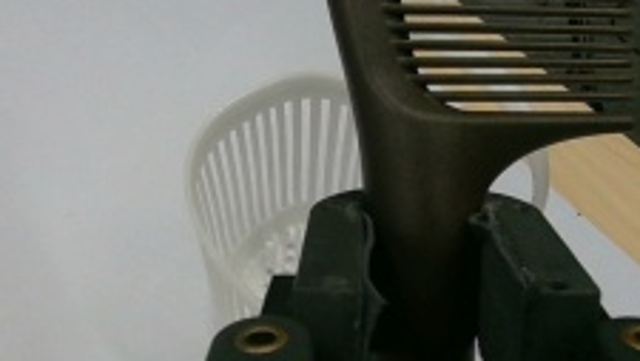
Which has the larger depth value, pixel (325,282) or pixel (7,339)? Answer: pixel (7,339)
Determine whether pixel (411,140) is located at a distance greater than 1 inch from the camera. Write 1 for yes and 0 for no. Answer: 1
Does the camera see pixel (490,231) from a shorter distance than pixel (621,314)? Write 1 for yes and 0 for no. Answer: 1
